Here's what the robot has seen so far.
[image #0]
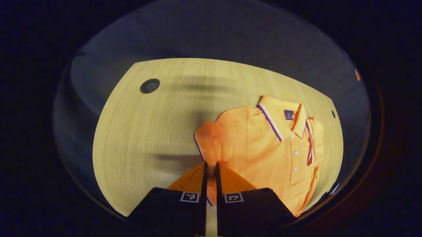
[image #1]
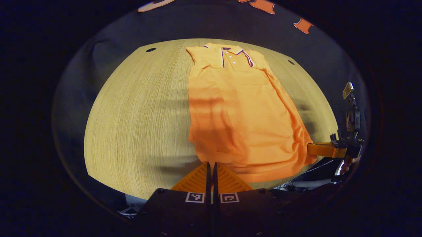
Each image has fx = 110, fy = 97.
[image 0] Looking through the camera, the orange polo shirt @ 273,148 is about 177 millimeters away.
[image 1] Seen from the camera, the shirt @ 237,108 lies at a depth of 216 millimeters.
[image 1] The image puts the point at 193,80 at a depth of 244 millimeters.
